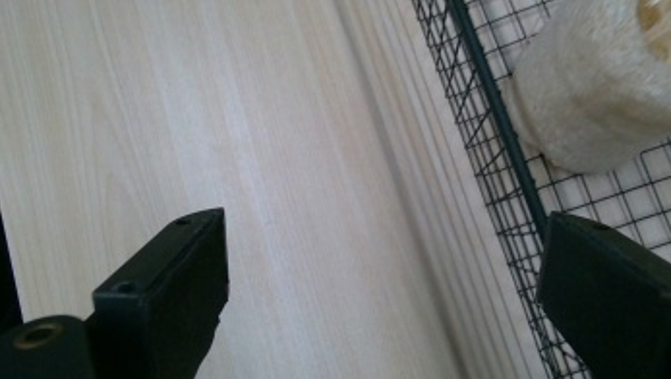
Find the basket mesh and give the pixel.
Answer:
(488,151)

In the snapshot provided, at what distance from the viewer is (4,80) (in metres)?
0.242

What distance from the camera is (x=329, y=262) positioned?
0.646ft

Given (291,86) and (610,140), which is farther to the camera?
(291,86)

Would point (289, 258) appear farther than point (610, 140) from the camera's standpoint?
Yes

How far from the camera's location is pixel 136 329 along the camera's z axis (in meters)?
0.063

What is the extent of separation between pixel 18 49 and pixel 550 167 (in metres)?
0.291

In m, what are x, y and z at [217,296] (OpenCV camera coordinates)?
(-0.025, 0.023, 0.090)

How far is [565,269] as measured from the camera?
0.278ft

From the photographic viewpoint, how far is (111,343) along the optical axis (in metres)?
0.063

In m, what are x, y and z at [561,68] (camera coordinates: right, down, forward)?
(0.073, -0.039, 0.134)

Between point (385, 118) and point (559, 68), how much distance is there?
82 mm

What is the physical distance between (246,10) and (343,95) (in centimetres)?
7.0

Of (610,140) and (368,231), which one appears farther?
(368,231)

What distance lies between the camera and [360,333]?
0.191 m

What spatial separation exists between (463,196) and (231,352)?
0.433 ft

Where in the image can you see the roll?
[639,64]

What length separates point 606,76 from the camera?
0.114 m

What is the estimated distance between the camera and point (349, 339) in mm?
191
